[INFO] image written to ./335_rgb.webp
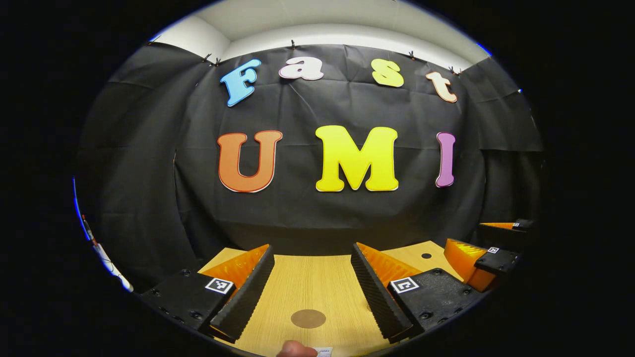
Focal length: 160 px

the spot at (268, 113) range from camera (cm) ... 56.1
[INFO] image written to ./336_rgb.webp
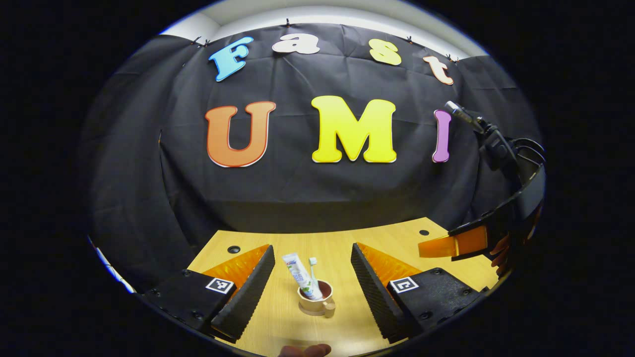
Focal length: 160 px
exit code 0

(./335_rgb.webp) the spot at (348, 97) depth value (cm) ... 55.7
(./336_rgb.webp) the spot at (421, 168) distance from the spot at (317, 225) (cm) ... 56.9
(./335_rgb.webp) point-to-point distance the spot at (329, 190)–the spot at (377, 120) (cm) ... 37.8
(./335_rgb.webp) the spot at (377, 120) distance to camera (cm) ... 56.4
